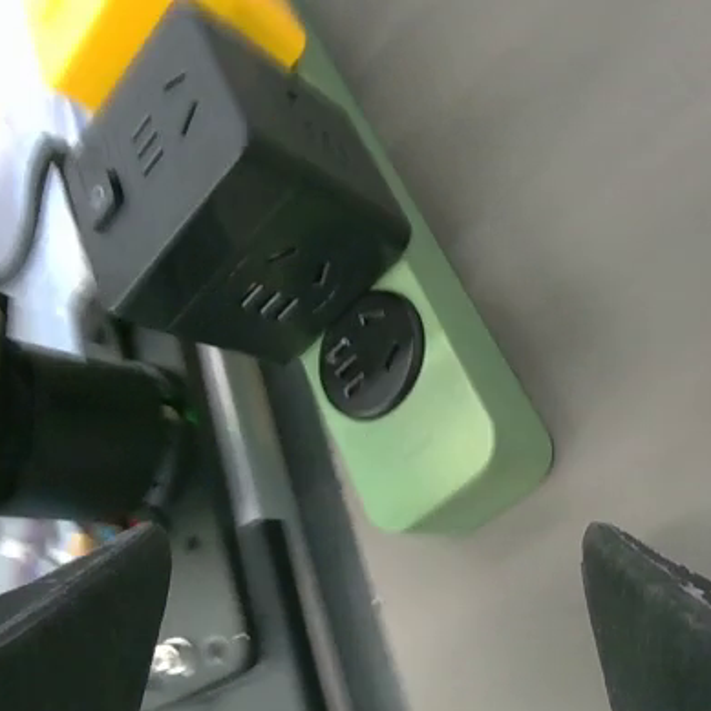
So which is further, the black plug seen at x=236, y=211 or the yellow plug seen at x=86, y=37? The yellow plug.
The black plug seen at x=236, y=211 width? 0.08 m.
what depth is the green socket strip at 0.18 m.
